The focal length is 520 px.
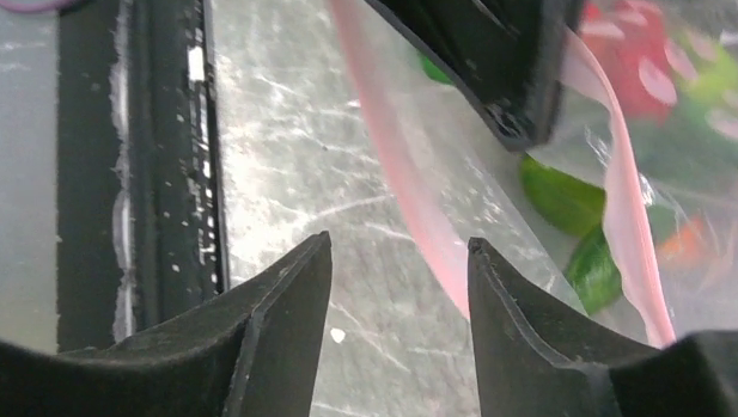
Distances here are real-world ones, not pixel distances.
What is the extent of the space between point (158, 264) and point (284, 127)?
13.7cm

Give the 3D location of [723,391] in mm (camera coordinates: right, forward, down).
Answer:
(22, 30, 11)

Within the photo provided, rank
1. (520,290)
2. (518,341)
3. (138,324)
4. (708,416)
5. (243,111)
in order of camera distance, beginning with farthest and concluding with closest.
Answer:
(243,111) → (138,324) → (520,290) → (518,341) → (708,416)

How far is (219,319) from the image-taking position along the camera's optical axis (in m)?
0.089

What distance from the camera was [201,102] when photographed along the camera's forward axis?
42.3cm

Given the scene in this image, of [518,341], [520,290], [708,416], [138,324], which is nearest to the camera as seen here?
[708,416]

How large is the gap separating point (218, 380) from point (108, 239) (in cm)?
37.3

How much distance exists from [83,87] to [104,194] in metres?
0.094

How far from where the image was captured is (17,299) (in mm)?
400

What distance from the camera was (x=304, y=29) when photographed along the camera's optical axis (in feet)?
1.408

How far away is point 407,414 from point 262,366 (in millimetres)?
291

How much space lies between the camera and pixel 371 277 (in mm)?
378

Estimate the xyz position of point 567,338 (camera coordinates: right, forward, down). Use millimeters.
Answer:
(29, 74, 19)

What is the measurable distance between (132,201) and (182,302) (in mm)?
88

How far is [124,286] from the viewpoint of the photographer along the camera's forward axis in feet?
1.288

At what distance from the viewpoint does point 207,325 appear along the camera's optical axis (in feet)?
0.282

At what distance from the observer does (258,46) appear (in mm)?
430

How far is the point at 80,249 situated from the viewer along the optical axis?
40.2 centimetres

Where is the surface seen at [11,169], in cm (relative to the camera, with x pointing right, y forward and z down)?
(-27.6, 42.5, -3.1)

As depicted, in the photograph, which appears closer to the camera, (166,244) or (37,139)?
(166,244)

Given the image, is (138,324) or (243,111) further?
(243,111)

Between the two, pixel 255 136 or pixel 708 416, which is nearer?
pixel 708 416
